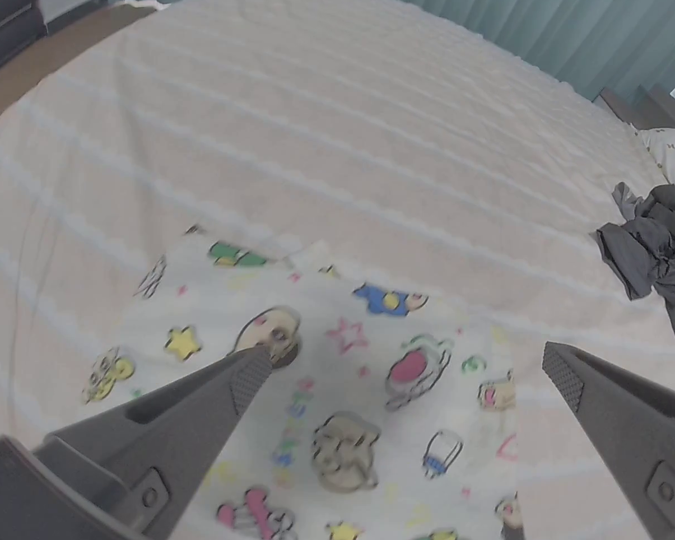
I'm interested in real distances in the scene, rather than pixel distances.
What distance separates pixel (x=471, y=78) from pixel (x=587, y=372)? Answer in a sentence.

The real-world distance between pixel (x=471, y=78) and pixel (x=587, y=372) is approximately 27.5 in.

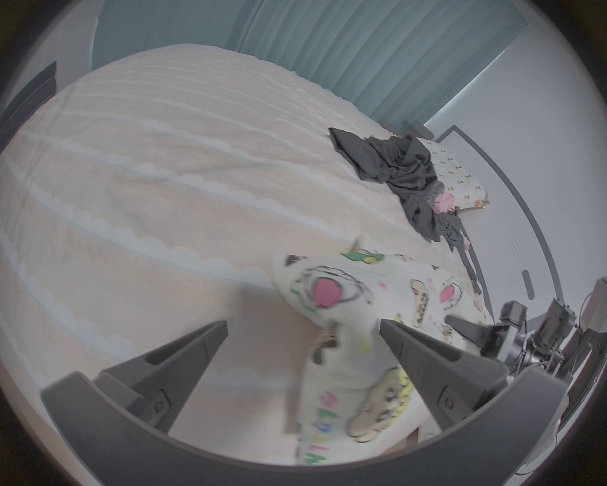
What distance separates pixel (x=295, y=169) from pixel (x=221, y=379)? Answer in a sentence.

The real-world distance between pixel (x=295, y=169) and pixel (x=221, y=379) is approximately 9.3 in.

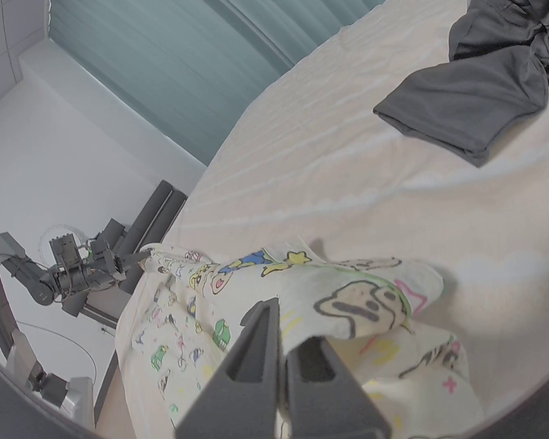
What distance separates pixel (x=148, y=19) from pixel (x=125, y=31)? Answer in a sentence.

The real-world distance between pixel (x=148, y=19) and pixel (x=125, y=31) is approximately 11.9 in.

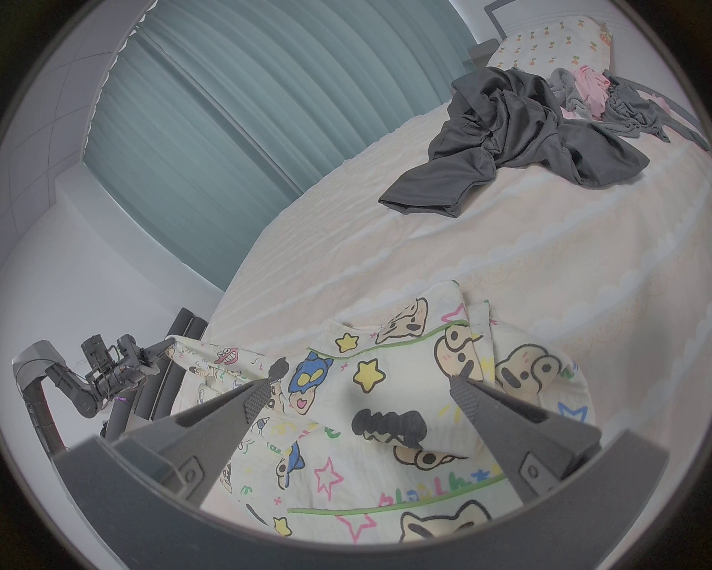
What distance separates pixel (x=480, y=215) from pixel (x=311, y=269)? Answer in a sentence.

The real-world distance between pixel (x=480, y=215) and pixel (x=311, y=269) is approximately 11.1 in.

